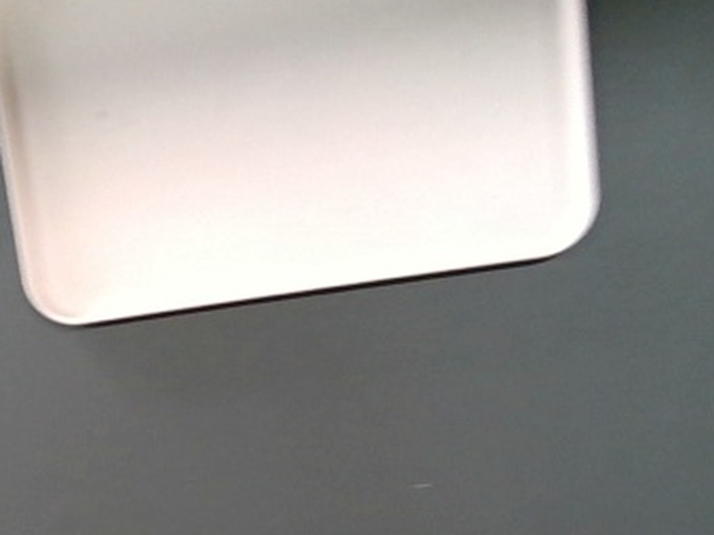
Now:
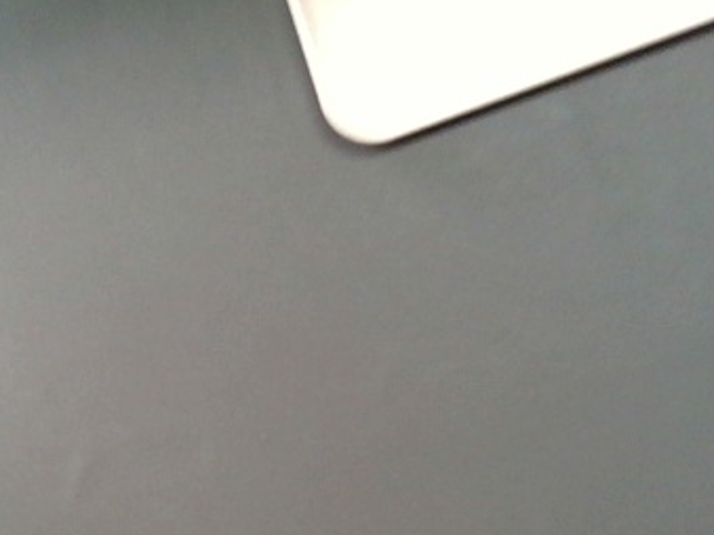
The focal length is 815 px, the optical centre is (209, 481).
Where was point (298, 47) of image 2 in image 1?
[17, 219]
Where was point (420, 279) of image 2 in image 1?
[94, 444]
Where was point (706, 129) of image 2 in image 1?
[349, 369]
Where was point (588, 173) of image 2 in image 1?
[247, 385]
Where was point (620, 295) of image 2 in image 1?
[257, 494]
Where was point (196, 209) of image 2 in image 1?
out of view
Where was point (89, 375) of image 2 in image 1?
out of view
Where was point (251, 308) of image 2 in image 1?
out of view
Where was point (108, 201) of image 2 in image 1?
out of view
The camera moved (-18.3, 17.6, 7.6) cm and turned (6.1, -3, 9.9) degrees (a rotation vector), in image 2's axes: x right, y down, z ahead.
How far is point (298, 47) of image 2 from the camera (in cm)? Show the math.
Same point in image 1: (17, 219)
Lens distortion: small
Without the rotation = (17, 219) rotated by (-6.1, 3, -9.9) degrees = (33, 346)
Shift in y = 346 − 47 = 299 px
Pixels from centre = 346 − 481 = -135 px
Depth = (focal length × move down − pixels from centre × move ahead) / shift = (815 × 17.6 − (-135) × 7.6) / 299 = (14344 − (-1026)) / 299 = 15370 / 299 = 51.4 cm
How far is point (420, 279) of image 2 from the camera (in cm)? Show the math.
Same point in image 1: (94, 444)
Lens distortion: small
Without the rotation = (94, 444) rotated by (-6.1, 3, -9.9) degrees = (140, 547)
Shift in x = 140 − 420 = -280 px
Pixels from centre = 140 − 209 = -69 px
Depth = (focal length × move right − pixels from centre × move ahead) / shift = (815 × (-18.3) − (-69) × 7.6) / (-280) = (-14914.5 − (-524.4)) / (-280) = -14390.1 / (-280) = 51.4 cm
